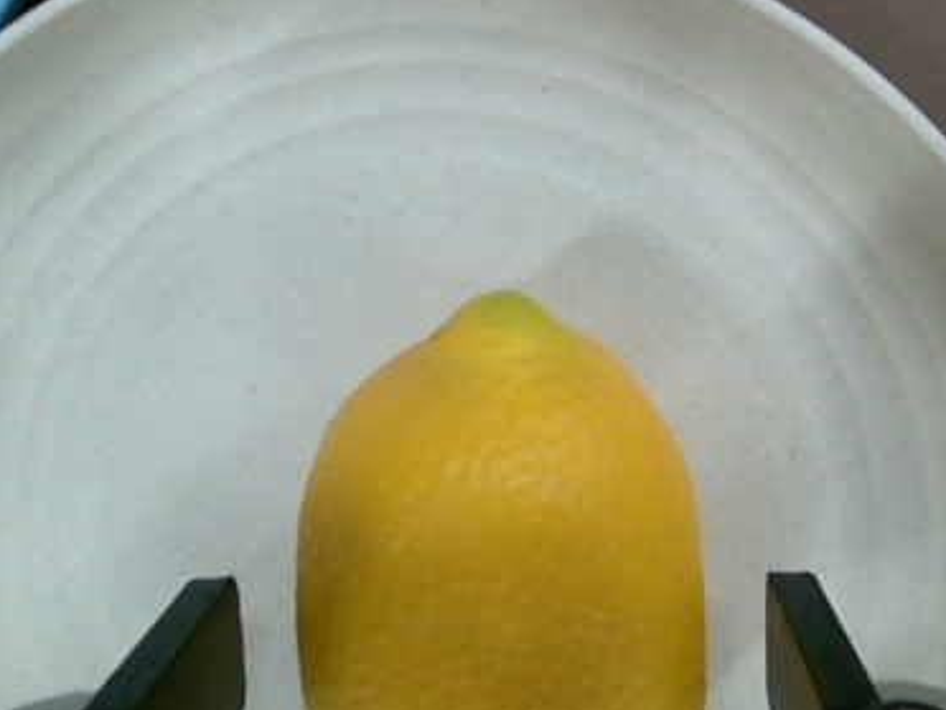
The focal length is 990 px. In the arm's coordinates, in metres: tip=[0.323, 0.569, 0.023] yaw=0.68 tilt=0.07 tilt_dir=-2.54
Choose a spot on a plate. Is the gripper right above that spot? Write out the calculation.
Plate: at (820, 215)
Spot straight below the gripper: (503, 599)
Error right in the image: about 0.052 m
Error up in the image: about 0.063 m
Image right, in the arm's axes = (cos(yaw), sin(yaw)) = (cos(0.68), sin(0.68)) = (0.778, 0.629)
Image up, in the arm's axes = (-sin(yaw), cos(yaw)) = (-0.629, 0.778)
Move = error right * image right + error up * image up = 0.052 * (0.778, 0.629) + 0.063 * (-0.629, 0.778) = (0.001, 0.082) m
New position = tip + move = (0.323, 0.569) + (0.001, 0.082) = (0.324, 0.651) m
Length of the move = sqrt(0.001^2 + 0.082^2) = 0.082 m
Lined up (within 0.02 m)? 0.082 >= 0.02, so no
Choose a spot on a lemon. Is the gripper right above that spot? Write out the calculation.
Lemon: at (502, 581)
Spot straight below the gripper: (503, 599)
Error right in the image: about 0.004 m
Error up in the image: about 0.020 m
Image right, in the arm's axes = (cos(yaw), sin(yaw)) = (cos(0.68), sin(0.68)) = (0.778, 0.629)
Image up, in the arm's axes = (-sin(yaw), cos(yaw)) = (-0.629, 0.778)
Move = error right * image right + error up * image up = 0.004 * (0.778, 0.629) + 0.020 * (-0.629, 0.778) = (-0.009, 0.018) m
New position = tip + move = (0.323, 0.569) + (-0.009, 0.018) = (0.314, 0.587) m
Length of the move = sqrt((-0.009)^2 + 0.018^2) = 0.02012 m
Lined up (within 0.02 m)? 0.02012 >= 0.02, so no
